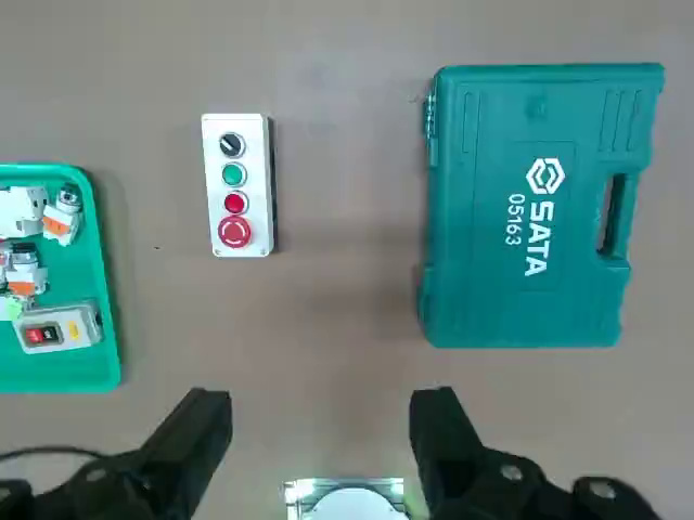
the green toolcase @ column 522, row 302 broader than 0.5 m Nope
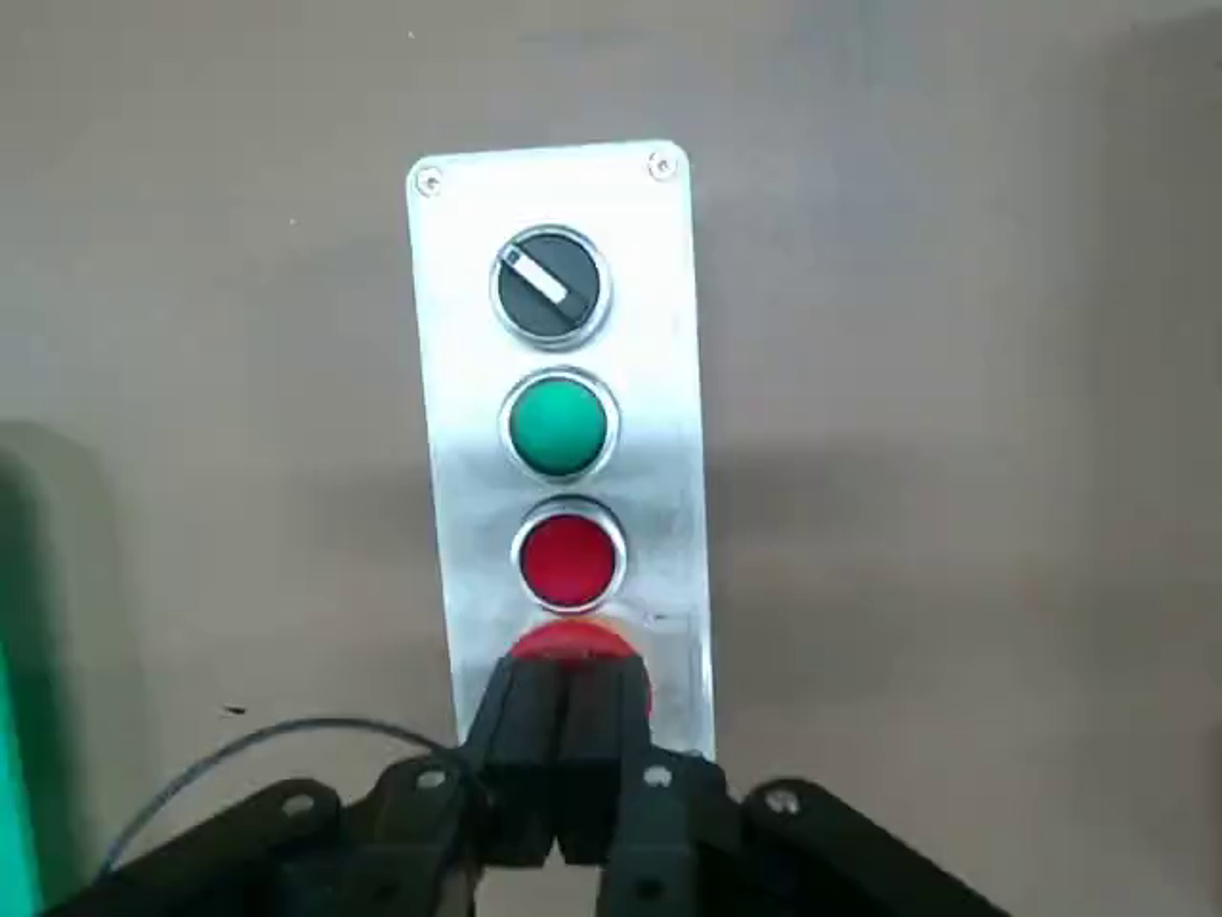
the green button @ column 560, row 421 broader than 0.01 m Yep
